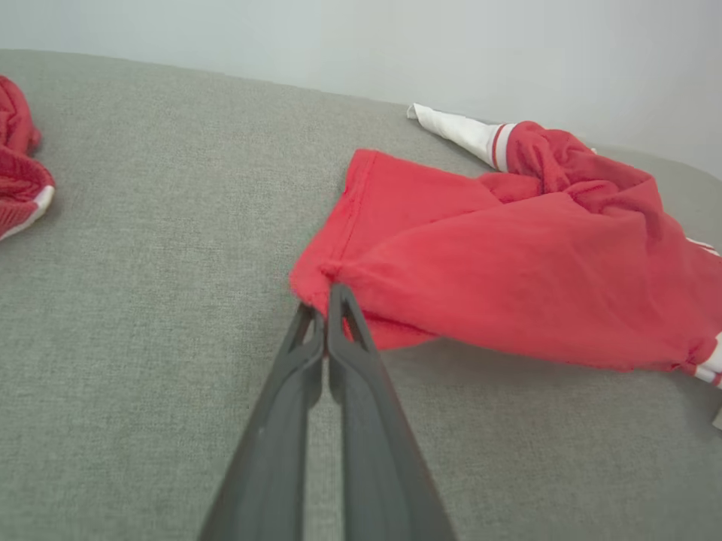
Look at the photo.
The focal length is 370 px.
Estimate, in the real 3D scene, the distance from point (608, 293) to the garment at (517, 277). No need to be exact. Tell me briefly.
Close to 8 centimeters.
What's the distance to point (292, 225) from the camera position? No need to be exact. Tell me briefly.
Approximately 23 centimeters.
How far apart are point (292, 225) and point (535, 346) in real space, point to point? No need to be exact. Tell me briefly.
My estimate is 15 centimeters.
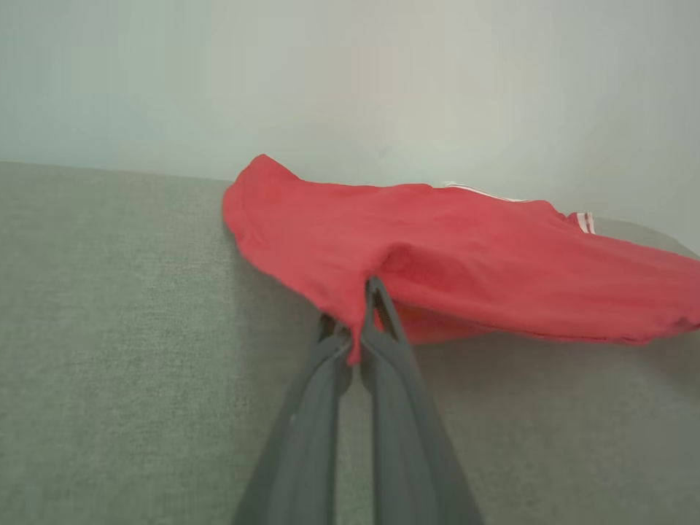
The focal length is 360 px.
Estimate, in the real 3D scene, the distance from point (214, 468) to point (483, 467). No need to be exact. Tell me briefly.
Close to 12 centimeters.
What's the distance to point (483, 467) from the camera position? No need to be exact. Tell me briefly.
Approximately 16 centimeters.
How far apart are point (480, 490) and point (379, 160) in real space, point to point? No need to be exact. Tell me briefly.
My estimate is 45 centimeters.
